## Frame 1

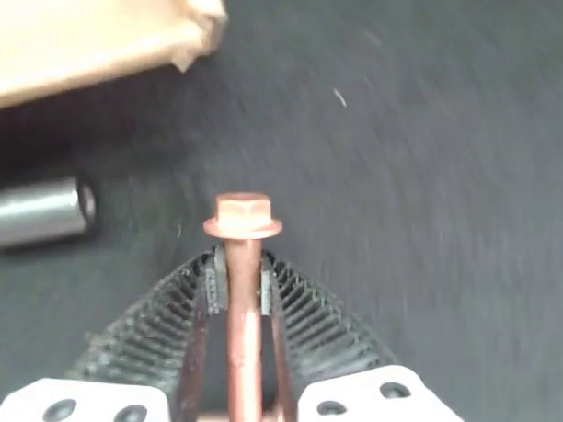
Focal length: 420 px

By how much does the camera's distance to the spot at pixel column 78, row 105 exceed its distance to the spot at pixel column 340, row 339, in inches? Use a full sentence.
Relative to the spot at pixel column 340, row 339, the spot at pixel column 78, row 105 is further back by 1.2 inches.

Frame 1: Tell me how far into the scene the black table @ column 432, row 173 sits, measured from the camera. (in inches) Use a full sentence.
In camera coordinates, the black table @ column 432, row 173 has a depth of 5.4 inches.

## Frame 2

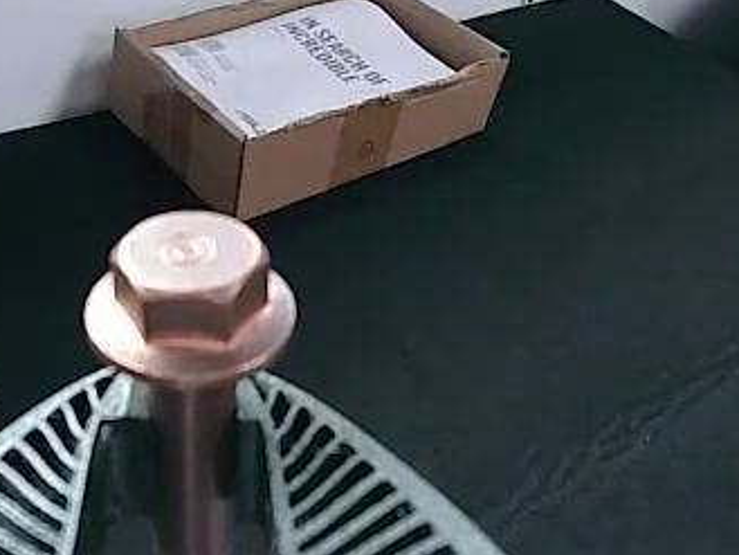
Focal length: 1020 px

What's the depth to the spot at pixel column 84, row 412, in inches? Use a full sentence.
The spot at pixel column 84, row 412 lies at roughly 4.5 inches from the camera.

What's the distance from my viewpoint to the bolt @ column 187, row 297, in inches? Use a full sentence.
As far as I can tell, the bolt @ column 187, row 297 is 4.0 inches from the camera.

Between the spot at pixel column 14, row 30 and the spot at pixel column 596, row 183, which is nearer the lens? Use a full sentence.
Out of the spot at pixel column 596, row 183 and the spot at pixel column 14, row 30, closest to the camera is the spot at pixel column 14, row 30.

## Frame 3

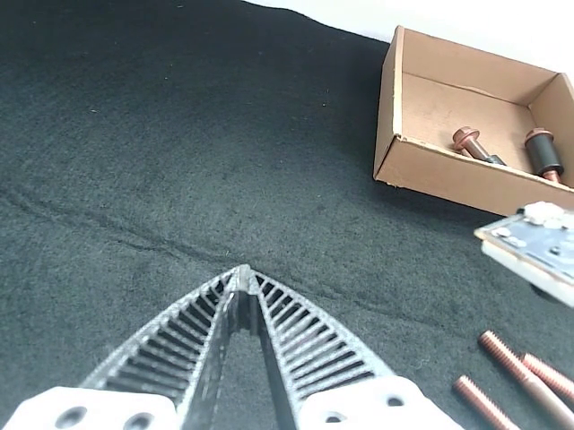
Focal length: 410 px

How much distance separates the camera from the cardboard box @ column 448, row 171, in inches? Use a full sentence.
The camera sees the cardboard box @ column 448, row 171 at a depth of 9.9 inches.

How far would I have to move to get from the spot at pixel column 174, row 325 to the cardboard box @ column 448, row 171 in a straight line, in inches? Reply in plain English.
Straight-line distance, the spot at pixel column 174, row 325 to the cardboard box @ column 448, row 171: 8.2 inches.

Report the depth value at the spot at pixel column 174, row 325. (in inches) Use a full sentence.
The distance from the camera to the spot at pixel column 174, row 325 comes out to 3.9 inches.

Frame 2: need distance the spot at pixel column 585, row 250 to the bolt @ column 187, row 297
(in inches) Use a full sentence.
A string stretched from the spot at pixel column 585, row 250 to the bolt @ column 187, row 297 would measure 17.9 inches.

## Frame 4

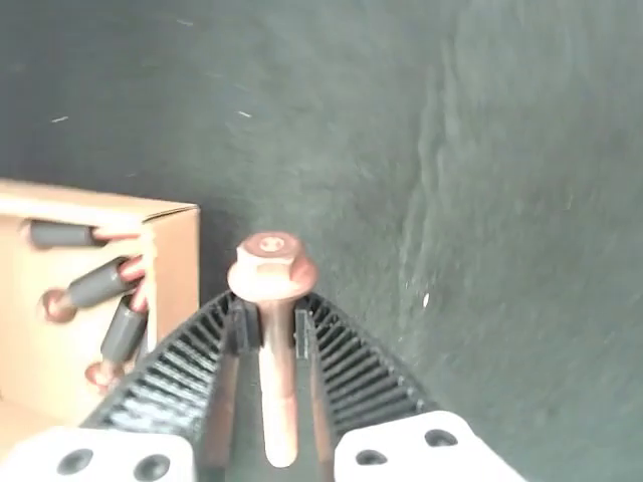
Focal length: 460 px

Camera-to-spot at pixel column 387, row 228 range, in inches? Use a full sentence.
The image puts the spot at pixel column 387, row 228 at a depth of 7.6 inches.

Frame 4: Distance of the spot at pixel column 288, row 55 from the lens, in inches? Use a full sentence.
The spot at pixel column 288, row 55 lies at roughly 7.5 inches from the camera.

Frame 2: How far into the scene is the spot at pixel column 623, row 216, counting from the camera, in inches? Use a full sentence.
From where the picture was taken, the spot at pixel column 623, row 216 is about 22.5 inches away.

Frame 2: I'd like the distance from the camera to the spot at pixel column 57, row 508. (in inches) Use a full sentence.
The distance between the lens and the spot at pixel column 57, row 508 is 3.8 inches.

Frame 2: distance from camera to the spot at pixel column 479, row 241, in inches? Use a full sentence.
The estimated depth of the spot at pixel column 479, row 241 from the camera is 20.5 inches.

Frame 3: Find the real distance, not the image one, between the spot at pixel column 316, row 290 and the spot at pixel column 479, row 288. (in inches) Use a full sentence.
A string stretched from the spot at pixel column 316, row 290 to the spot at pixel column 479, row 288 would measure 3.9 inches.

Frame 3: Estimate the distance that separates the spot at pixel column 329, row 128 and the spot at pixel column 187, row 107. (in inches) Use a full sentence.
Measured point to point, the spot at pixel column 329, row 128 and the spot at pixel column 187, row 107 are 4.0 inches apart.

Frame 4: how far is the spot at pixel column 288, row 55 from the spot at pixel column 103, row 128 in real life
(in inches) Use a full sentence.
The actual distance between the spot at pixel column 103, row 128 and the spot at pixel column 288, row 55 is close to 3.8 inches.

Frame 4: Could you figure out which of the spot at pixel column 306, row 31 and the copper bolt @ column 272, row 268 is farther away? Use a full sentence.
Of the spot at pixel column 306, row 31 and the copper bolt @ column 272, row 268, the one sitting further away is the spot at pixel column 306, row 31.

